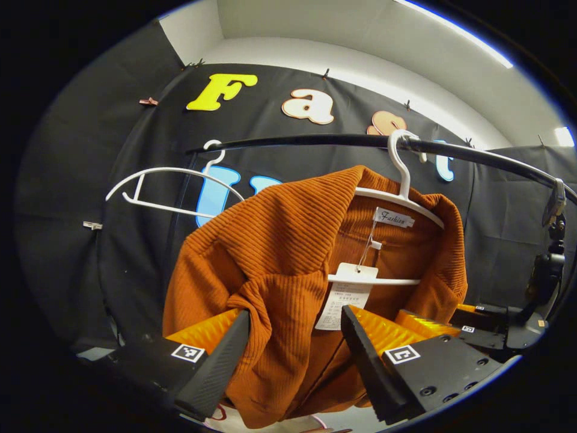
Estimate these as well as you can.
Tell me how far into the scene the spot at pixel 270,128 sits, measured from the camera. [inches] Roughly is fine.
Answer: The spot at pixel 270,128 sits about 27 in away.
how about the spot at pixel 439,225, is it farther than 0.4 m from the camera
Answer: No.
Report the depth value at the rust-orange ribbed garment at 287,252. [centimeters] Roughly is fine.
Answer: That's 14 cm.
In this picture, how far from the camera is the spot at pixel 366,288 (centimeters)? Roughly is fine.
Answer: 17 cm.
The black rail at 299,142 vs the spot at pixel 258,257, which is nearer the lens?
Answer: Going with the spot at pixel 258,257.
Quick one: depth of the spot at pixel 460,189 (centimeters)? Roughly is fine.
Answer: Looks like 66 cm.
